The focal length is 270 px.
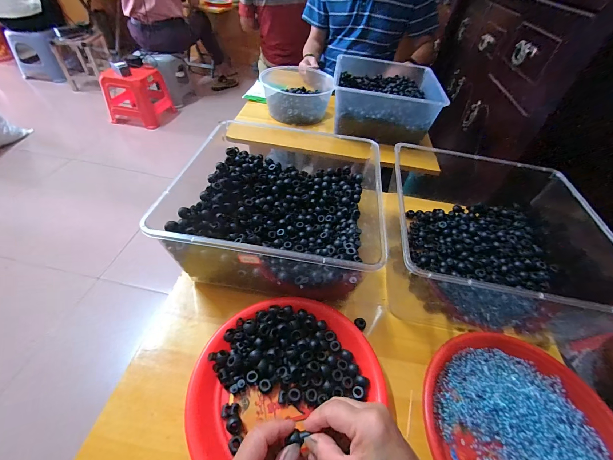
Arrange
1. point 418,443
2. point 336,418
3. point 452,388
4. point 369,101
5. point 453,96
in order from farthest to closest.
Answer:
point 453,96
point 369,101
point 452,388
point 418,443
point 336,418

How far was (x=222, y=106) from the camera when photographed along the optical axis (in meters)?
2.03

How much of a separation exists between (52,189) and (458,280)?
203.9 cm

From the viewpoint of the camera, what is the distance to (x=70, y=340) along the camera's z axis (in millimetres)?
841

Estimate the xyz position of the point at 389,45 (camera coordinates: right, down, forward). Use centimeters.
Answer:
(35.6, -79.0, 116.2)

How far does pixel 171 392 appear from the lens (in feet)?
1.10

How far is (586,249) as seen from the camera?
0.54m

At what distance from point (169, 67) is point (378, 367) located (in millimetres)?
2215

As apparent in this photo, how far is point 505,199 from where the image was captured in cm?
58.3

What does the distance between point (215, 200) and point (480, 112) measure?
772 mm

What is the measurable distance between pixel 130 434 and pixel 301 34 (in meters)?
1.90

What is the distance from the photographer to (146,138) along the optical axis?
1971mm

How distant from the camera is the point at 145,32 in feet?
5.80

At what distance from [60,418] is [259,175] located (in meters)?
0.88

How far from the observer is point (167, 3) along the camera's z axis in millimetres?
1679

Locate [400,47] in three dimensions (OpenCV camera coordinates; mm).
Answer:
(402, -779, 1161)

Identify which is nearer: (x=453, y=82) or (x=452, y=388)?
(x=452, y=388)

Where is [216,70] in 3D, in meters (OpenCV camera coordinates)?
(-0.774, -1.370, 2.340)

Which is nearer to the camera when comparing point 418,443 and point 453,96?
point 418,443

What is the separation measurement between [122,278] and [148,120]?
1.13 metres

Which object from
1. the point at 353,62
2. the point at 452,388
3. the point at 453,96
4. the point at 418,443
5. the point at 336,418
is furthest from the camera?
the point at 453,96

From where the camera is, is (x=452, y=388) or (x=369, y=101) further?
(x=369, y=101)

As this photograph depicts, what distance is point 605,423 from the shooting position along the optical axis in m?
0.33
